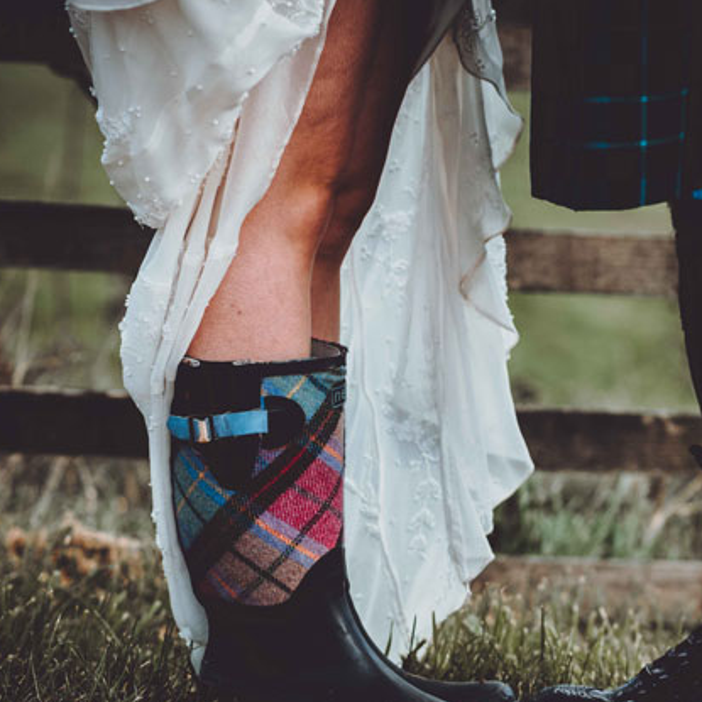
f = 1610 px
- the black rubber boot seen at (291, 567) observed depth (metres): 1.4
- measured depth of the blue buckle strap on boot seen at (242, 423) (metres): 1.3
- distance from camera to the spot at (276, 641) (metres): 1.4
